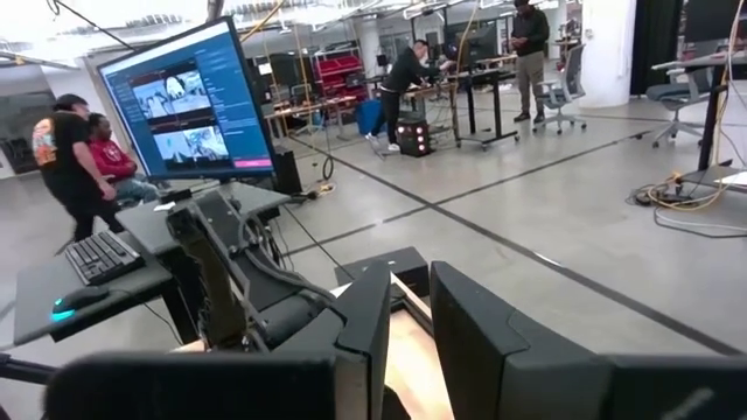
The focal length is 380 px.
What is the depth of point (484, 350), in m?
0.07
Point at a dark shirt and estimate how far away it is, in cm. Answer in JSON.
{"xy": [530, 23], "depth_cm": 496.7}
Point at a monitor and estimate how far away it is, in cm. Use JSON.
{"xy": [177, 86], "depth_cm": 111.5}
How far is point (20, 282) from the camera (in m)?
1.16
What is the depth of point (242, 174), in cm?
114.5
